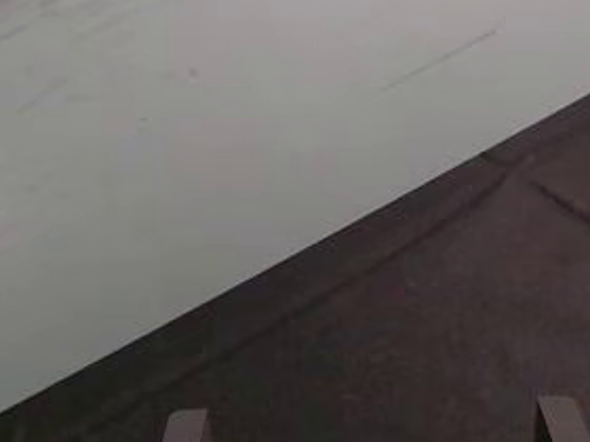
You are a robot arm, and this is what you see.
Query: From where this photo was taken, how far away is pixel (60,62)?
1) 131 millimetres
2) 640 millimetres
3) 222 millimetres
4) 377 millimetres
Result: 2
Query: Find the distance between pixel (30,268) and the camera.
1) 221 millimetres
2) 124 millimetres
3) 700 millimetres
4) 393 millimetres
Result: 3
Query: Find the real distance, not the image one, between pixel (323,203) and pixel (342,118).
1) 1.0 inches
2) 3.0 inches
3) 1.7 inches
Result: 2
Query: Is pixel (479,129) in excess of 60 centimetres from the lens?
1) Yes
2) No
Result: 1
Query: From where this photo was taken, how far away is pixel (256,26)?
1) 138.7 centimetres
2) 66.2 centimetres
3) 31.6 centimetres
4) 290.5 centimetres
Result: 2
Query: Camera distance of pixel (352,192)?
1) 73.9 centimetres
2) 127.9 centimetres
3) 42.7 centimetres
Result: 1
